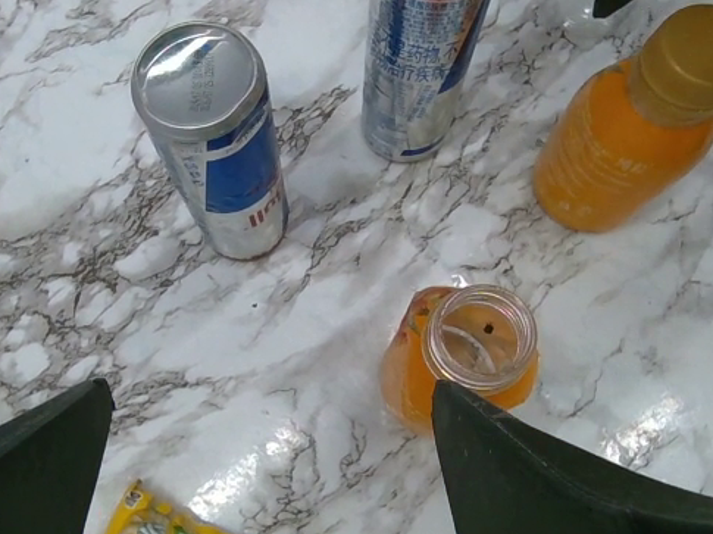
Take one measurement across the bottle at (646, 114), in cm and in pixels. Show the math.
Actual size ≈ 5.8 cm
Edges: (609, 67), (689, 169)
Size in pixels = √((689 - 609)² + (169 - 67)²) = 130 px
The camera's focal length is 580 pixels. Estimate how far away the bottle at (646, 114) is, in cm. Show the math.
Distance = focal length · actual size / size in pixels = 580 · 5.8 / 130 = 25.9 cm
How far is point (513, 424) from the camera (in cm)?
11.1
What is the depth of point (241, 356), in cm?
32.5
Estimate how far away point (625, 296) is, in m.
0.318
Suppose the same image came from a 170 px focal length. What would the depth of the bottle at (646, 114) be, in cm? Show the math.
Distance = focal length · actual size / size in pixels = 170 · 5.8 / 130 = 7.6 cm
